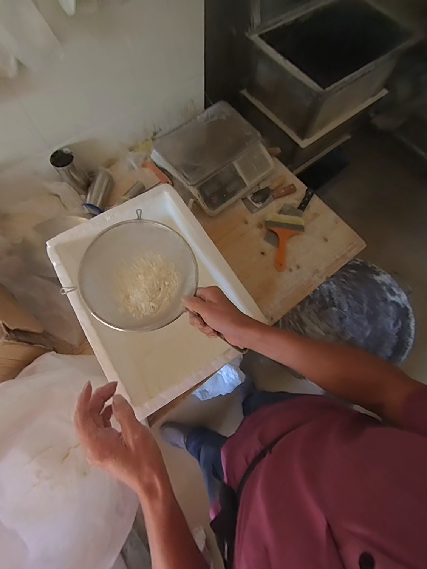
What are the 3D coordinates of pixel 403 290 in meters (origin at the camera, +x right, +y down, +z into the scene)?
(0.817, 0.025, 1.138)

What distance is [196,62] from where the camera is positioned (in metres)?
0.907

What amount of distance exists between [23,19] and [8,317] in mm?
617

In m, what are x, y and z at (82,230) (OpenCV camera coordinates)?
(-0.302, -0.125, 0.610)

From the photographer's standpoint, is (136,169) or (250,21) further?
(250,21)

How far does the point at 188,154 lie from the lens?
0.959 meters

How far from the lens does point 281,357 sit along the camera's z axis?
456mm

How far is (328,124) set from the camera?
1286mm

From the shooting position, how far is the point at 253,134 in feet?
3.035

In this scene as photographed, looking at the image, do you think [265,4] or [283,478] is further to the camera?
[265,4]

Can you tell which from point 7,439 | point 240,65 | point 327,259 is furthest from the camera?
point 240,65

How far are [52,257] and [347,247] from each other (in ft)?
2.970

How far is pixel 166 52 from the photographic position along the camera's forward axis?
2.742 feet

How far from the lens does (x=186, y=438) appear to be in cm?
129.2

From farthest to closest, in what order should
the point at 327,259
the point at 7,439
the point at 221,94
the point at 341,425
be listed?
the point at 221,94 → the point at 327,259 → the point at 7,439 → the point at 341,425

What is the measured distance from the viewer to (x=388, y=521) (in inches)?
7.94

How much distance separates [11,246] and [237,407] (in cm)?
118.2

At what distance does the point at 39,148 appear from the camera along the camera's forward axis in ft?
2.625

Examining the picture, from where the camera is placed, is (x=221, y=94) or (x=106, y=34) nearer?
(x=106, y=34)

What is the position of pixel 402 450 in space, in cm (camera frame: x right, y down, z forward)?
(18.6, 16.3, 26.0)

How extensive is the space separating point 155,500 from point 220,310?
270mm

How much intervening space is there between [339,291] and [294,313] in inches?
9.69

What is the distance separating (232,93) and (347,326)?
1.312 meters
